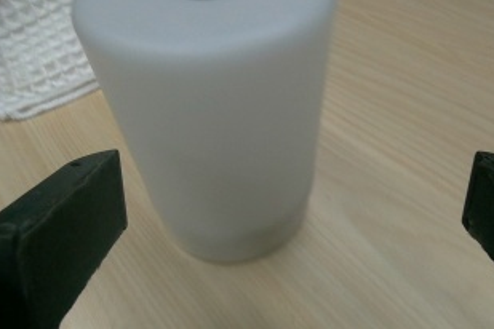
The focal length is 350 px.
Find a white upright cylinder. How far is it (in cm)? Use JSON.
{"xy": [211, 90], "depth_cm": 9.8}
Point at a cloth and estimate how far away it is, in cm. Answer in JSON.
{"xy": [35, 32], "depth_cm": 26.3}
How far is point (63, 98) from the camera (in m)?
0.254
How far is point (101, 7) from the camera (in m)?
0.106
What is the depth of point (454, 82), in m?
0.261
